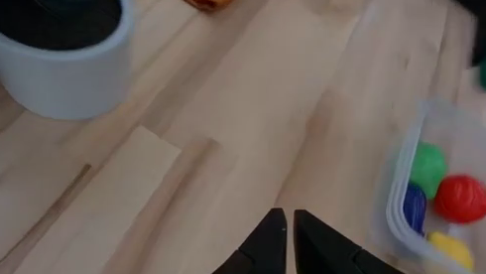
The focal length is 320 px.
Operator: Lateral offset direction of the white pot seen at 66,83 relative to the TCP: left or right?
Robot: Left
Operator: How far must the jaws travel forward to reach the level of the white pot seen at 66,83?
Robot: 120 mm
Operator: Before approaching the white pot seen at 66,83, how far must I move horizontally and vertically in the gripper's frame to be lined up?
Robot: Left by 138 mm, up by 39 mm
